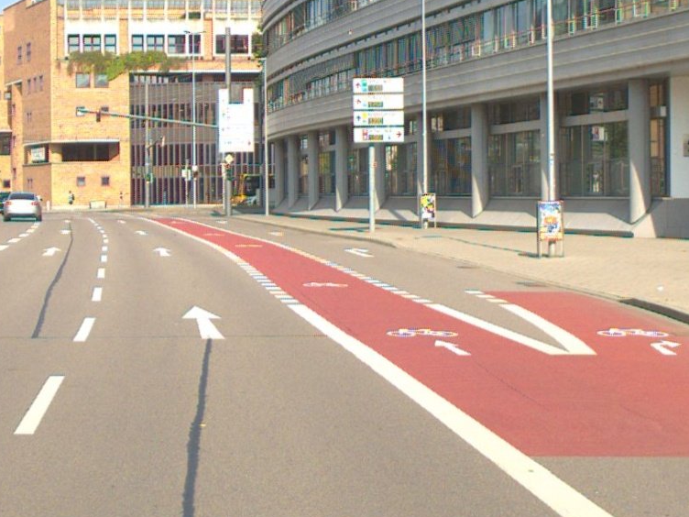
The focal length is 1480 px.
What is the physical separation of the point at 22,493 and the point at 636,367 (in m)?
7.27

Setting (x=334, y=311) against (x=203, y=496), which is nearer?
(x=203, y=496)

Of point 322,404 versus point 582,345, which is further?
point 582,345

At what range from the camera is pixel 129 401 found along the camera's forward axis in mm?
11041

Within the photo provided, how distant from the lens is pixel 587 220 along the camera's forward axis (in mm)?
44716

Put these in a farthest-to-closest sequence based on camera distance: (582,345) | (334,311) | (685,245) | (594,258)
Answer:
(685,245), (594,258), (334,311), (582,345)

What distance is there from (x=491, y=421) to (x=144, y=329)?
7675mm

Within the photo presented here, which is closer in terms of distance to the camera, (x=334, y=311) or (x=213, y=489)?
(x=213, y=489)

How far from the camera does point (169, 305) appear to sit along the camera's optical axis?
20.8m

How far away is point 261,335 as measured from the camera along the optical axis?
1664 centimetres

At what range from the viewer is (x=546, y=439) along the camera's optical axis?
9.49 m

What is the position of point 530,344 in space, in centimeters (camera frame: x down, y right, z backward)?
(85, 195, -1561)

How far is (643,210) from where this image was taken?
41914 millimetres

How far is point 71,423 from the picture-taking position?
992 centimetres

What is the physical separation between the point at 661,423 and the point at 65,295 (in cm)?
1378

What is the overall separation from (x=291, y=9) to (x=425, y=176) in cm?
2452

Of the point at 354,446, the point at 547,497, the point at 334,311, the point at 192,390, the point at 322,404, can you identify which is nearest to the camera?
the point at 547,497

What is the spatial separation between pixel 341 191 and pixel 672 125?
3046 centimetres

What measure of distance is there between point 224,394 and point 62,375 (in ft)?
6.14

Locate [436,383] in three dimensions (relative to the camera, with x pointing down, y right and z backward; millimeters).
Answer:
(973, 752, -12233)

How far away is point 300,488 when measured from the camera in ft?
25.5

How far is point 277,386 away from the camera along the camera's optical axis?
12.0 metres

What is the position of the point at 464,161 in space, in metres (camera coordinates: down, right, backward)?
(-3.52, 4.56, -56.54)
